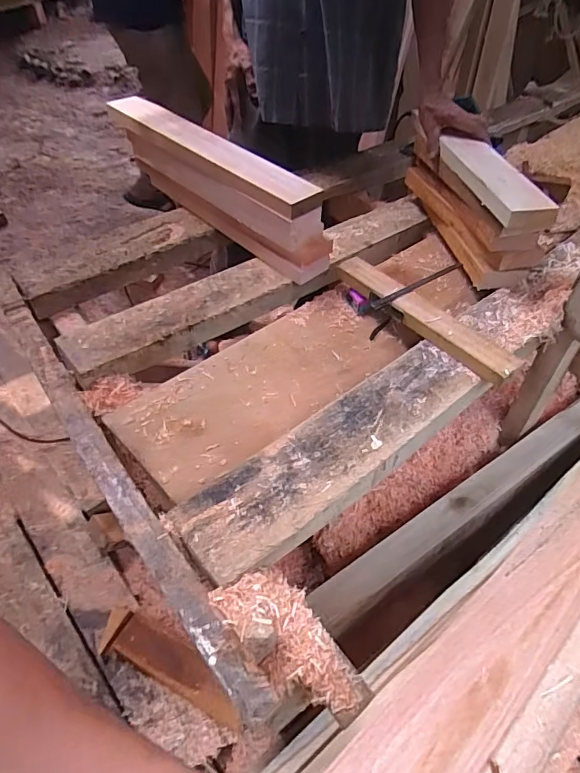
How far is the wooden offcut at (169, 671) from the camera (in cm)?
99.1
